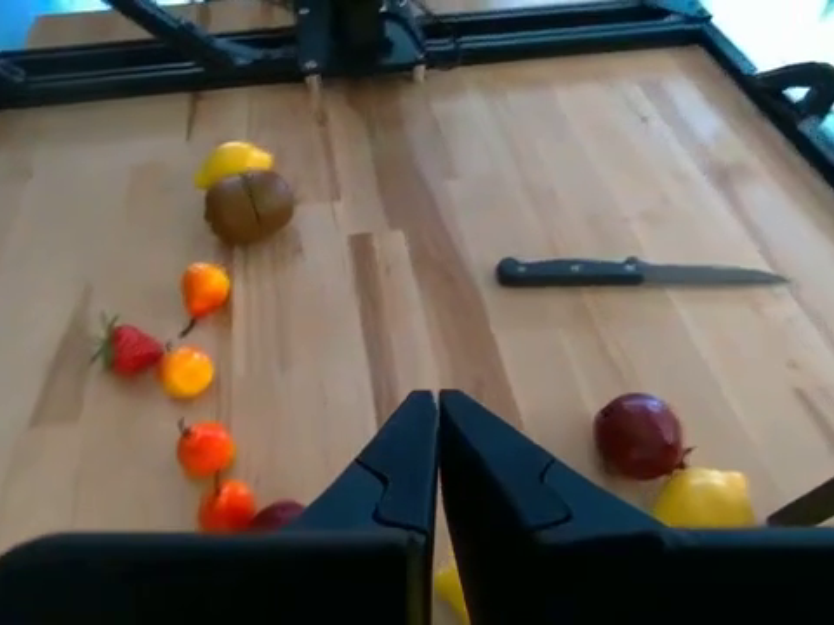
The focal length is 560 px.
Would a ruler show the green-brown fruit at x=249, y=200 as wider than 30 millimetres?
yes
